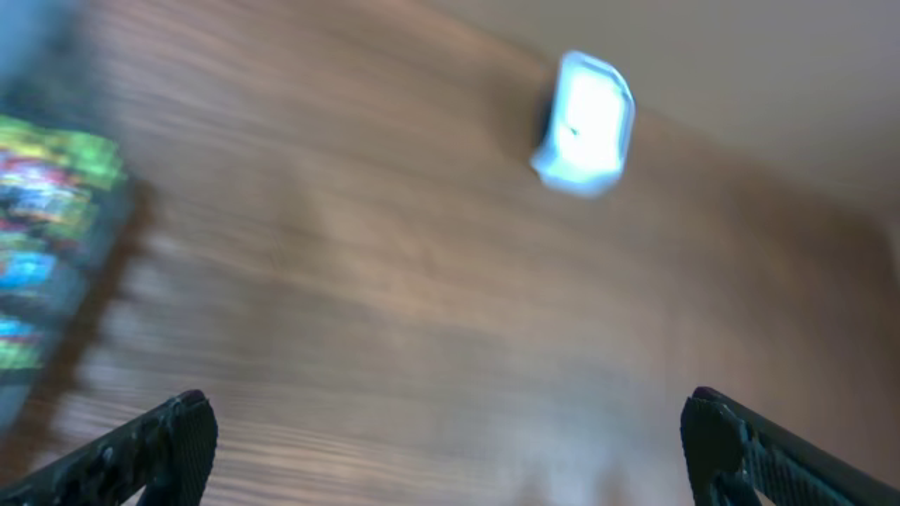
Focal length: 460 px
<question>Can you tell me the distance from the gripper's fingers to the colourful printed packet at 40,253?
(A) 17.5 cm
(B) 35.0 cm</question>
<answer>(B) 35.0 cm</answer>
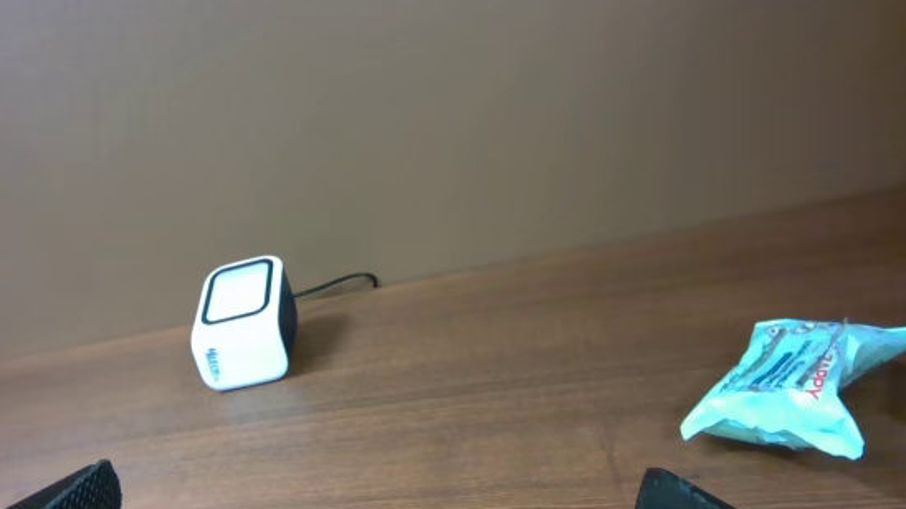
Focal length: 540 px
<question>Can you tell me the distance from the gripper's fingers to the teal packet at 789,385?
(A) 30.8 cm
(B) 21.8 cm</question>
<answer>(A) 30.8 cm</answer>
